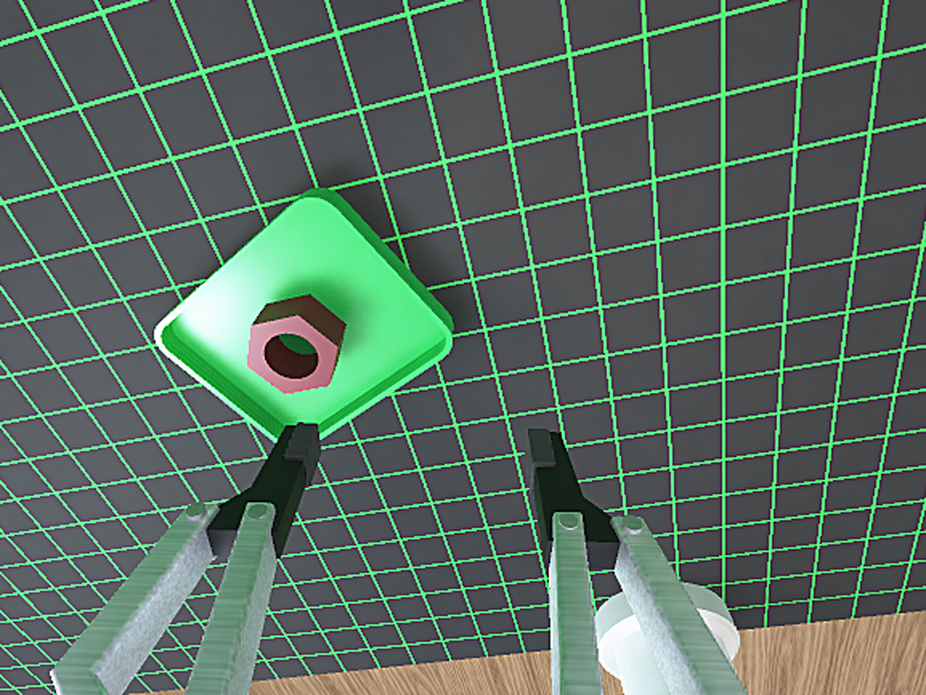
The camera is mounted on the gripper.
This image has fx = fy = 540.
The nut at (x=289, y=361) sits 11.6 centimeters from the gripper's fingertips.
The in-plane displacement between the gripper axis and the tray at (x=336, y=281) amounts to 4.6 centimeters to the left and 0.9 centimeters up.
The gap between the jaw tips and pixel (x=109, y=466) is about 24.2 centimeters.
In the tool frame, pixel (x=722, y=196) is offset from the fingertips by 12.0 centimeters to the right, 4.9 centimeters up and 9.7 centimeters forward.
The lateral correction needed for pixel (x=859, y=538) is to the right.
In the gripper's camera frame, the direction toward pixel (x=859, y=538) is down.
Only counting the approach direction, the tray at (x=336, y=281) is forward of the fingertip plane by 9.5 centimeters.
